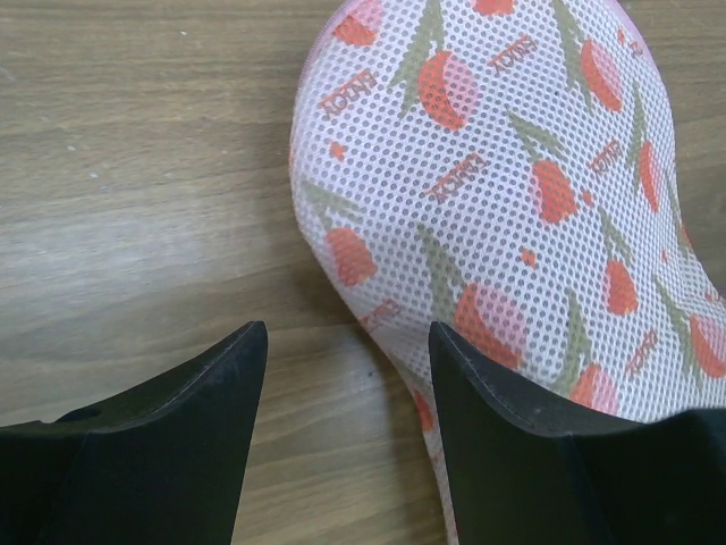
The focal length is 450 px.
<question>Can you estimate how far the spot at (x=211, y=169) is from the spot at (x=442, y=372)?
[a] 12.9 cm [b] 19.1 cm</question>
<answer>[a]</answer>
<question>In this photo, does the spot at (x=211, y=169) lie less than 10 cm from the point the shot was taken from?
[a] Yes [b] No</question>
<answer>[b]</answer>
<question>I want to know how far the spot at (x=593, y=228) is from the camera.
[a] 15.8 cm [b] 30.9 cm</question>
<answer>[a]</answer>
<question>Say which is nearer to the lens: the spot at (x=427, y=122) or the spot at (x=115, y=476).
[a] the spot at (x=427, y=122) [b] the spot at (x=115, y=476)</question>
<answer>[b]</answer>
